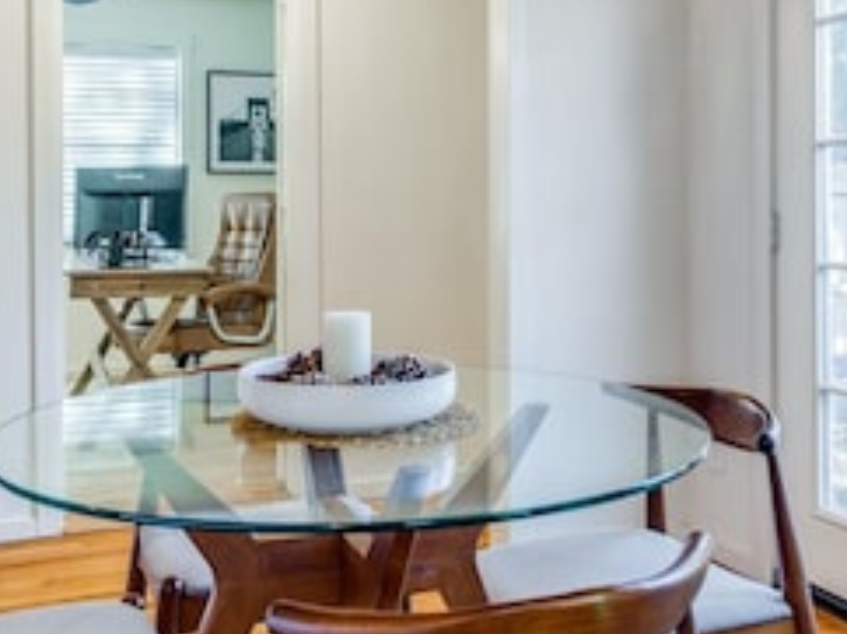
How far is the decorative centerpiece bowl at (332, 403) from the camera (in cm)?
179.9
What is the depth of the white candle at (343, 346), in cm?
191.7
